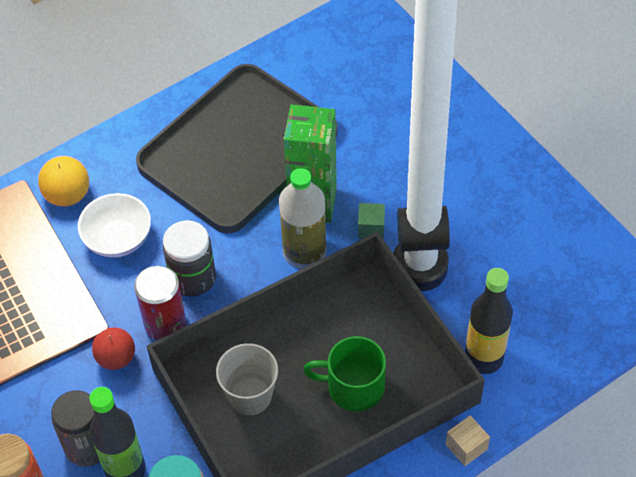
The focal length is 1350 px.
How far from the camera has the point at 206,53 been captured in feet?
10.90

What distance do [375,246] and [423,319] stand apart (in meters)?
0.14

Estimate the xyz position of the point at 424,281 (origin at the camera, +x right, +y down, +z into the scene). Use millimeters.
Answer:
(166, 67, 2108)

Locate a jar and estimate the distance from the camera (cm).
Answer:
[190, 257], 204.5 cm

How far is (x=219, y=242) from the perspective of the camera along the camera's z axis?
219.5cm

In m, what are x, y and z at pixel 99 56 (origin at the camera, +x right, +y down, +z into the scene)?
(-0.536, -0.446, 3.325)

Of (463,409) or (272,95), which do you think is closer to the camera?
(463,409)

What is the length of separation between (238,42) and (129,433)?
1.67 m

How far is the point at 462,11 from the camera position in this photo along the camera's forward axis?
338.3 centimetres

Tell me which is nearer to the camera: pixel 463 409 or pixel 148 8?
pixel 463 409

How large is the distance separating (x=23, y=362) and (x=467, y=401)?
26.61 inches

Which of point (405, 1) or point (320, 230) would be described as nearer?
point (320, 230)

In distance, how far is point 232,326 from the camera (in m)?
2.08

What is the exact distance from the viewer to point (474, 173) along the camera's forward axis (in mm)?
2260

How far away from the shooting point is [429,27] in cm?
170.2

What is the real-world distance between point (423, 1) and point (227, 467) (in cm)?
74.1

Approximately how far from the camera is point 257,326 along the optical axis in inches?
82.81

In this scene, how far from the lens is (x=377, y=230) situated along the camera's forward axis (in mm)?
2171
